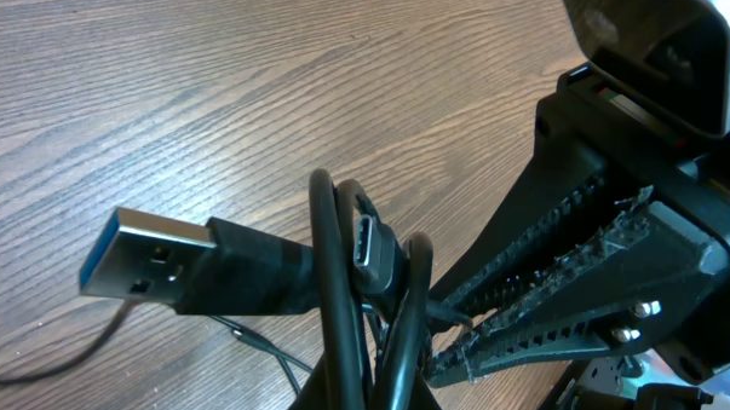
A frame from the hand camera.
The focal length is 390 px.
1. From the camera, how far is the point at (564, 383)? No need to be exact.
About 49 centimetres
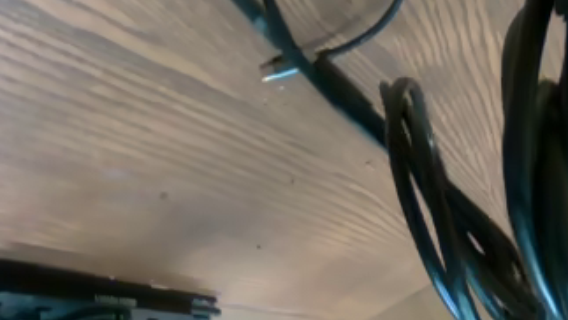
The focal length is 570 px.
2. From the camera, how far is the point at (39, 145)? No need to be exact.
About 34 centimetres
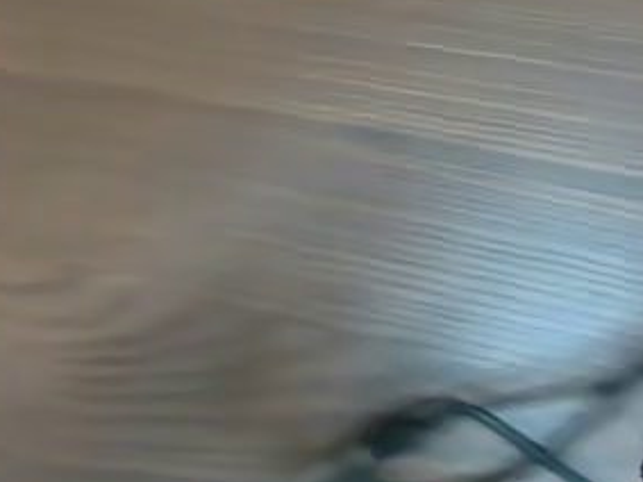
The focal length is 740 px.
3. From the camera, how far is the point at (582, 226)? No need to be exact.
About 32 centimetres
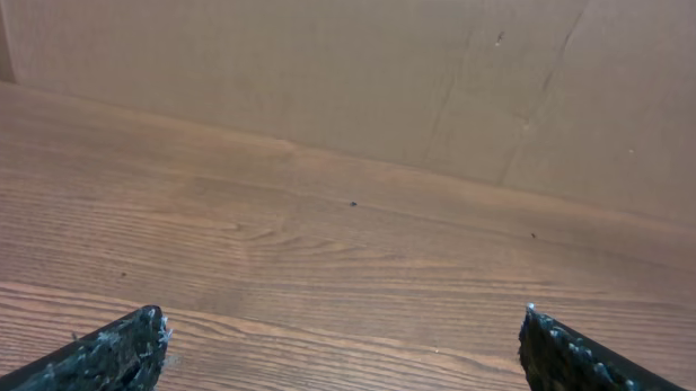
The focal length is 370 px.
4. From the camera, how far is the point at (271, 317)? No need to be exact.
About 30 centimetres
